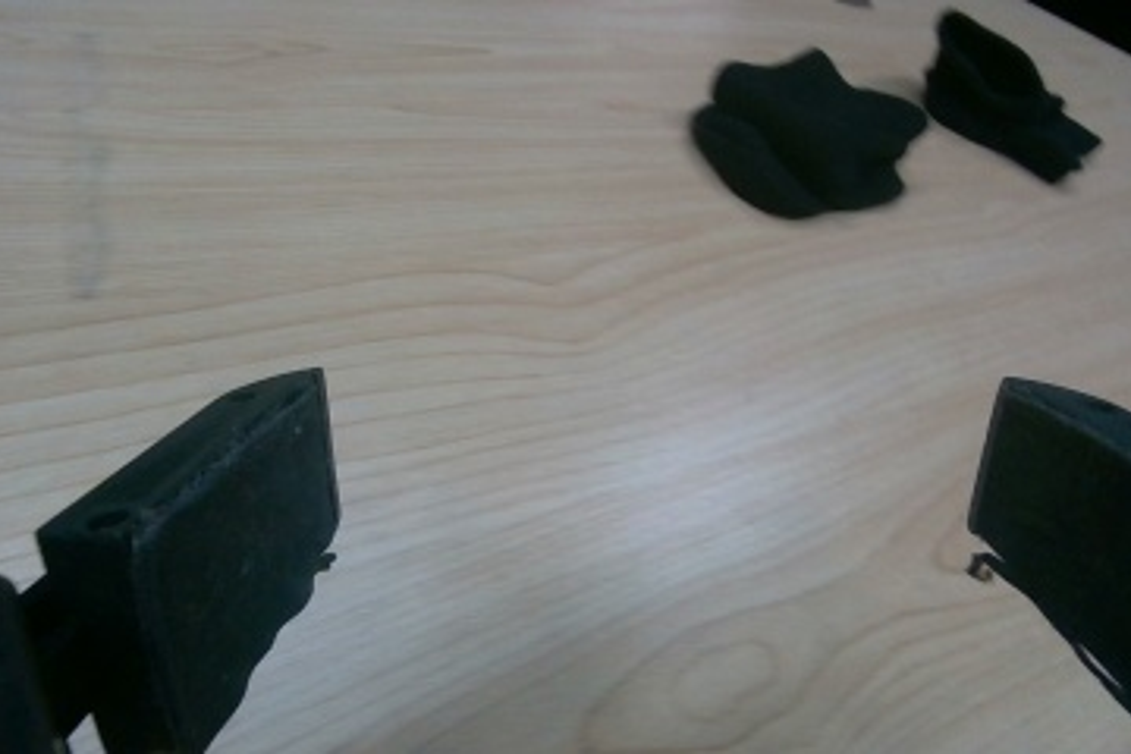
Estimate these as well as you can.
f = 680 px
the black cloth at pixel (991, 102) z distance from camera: 34.8 cm.
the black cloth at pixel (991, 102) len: 9.2 cm.
